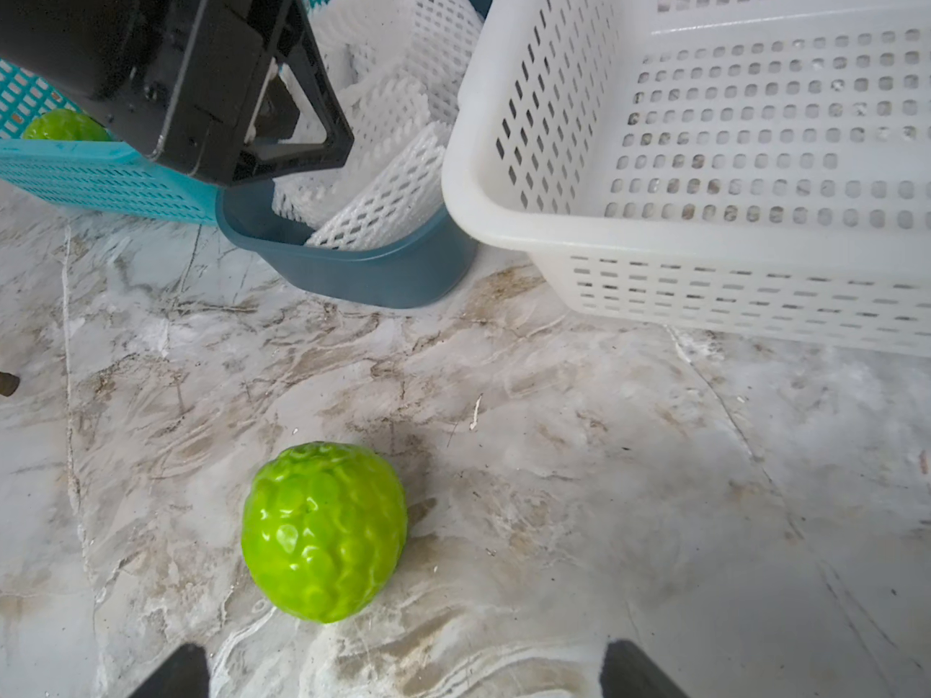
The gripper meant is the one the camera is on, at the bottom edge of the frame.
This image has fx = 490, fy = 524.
Move the jaws to point at the white basket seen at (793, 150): how far each way? (Unit: cm)
=> right by 19.3cm and up by 8.0cm
Compute the distance from the fingertips to the fruit seen at (327, 501). (Unit: cm)
=> 10.5cm
I need the approach-axis distance from the fingertips to the white basket. (Unit: cm)
=> 20.9cm
